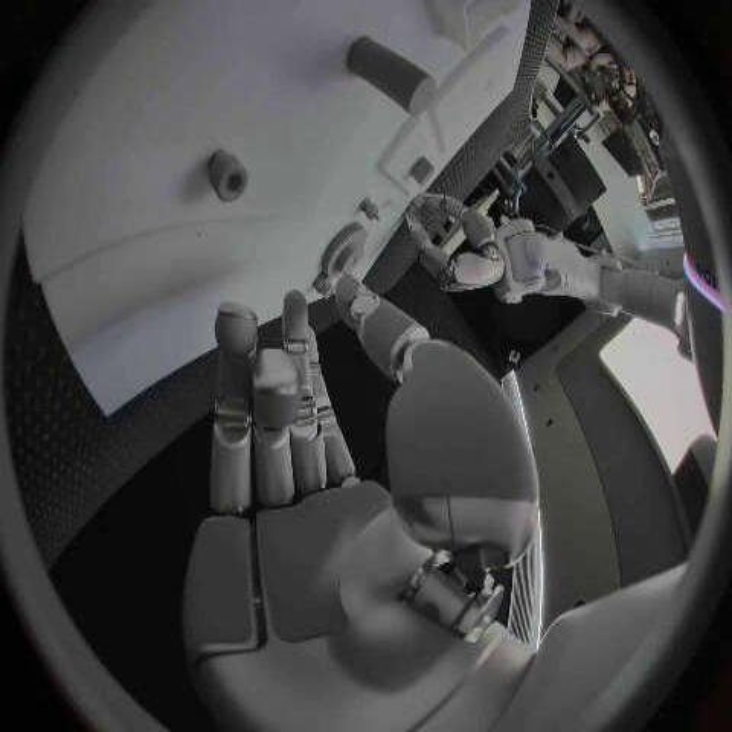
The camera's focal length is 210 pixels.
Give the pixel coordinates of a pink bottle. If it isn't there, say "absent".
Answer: absent
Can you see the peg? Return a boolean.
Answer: True
